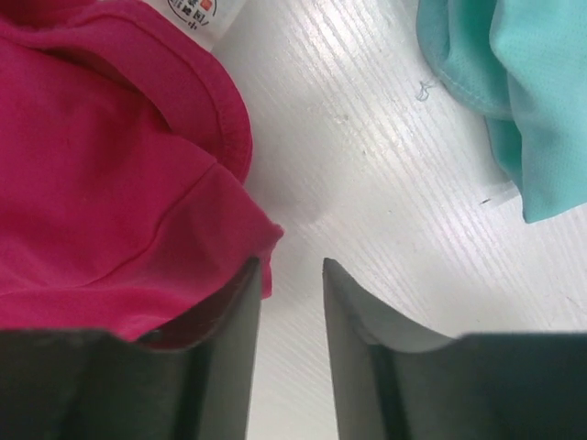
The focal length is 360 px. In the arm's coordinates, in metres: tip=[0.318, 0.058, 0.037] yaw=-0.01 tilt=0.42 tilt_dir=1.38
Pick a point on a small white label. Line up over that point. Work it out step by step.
Small white label: pixel (204, 20)
Going straight down, the gripper lands at: (287, 232)
Error right in the picture ≈ -0.026 m
Error up in the picture ≈ 0.088 m
Picture right, in the arm's axes = (cos(yaw), sin(yaw)) = (cos(-0.01), sin(-0.01)) = (1.000, -0.010)
Picture up, in the arm's axes = (-sin(yaw), cos(yaw)) = (0.010, 1.000)
Move = error right * picture right + error up * picture up = -0.026 * (1.000, -0.010) + 0.088 * (0.010, 1.000) = (-0.025, 0.088) m
Target = tip + move = (0.318, 0.058) + (-0.025, 0.088) = (0.293, 0.146) m
Length of the move = sqrt((-0.025)^2 + 0.088^2) = 0.091 m
Lined up before moving (within 0.02 m)? 0.091 >= 0.02, so no
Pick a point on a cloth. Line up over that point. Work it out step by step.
Cloth: pixel (129, 217)
Going straight down, the gripper lands at: (287, 232)
Error right in the picture ≈ -0.062 m
Error up in the picture ≈ 0.021 m
Picture right, in the arm's axes = (cos(yaw), sin(yaw)) = (cos(-0.01), sin(-0.01)) = (1.000, -0.010)
Picture up, in the arm's axes = (-sin(yaw), cos(yaw)) = (0.010, 1.000)
Move = error right * picture right + error up * picture up = -0.062 * (1.000, -0.010) + 0.021 * (0.010, 1.000) = (-0.062, 0.022) m
Target = tip + move = (0.318, 0.058) + (-0.062, 0.022) = (0.256, 0.080) m
Length of the move = sqrt((-0.062)^2 + 0.022^2) = 0.066 m
Lined up before moving (within 0.02 m)? 0.066 >= 0.02, so no
